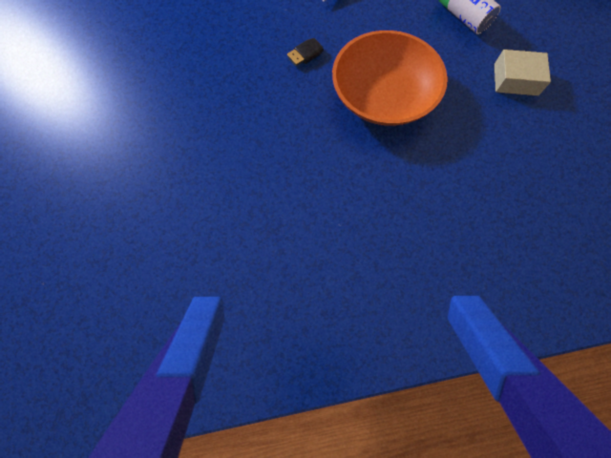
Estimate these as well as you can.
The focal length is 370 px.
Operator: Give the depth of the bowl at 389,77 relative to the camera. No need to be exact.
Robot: Roughly 32 cm.
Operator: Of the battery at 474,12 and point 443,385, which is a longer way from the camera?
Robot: Point 443,385 is the more distant one.
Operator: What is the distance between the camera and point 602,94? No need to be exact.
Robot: Roughly 31 cm.
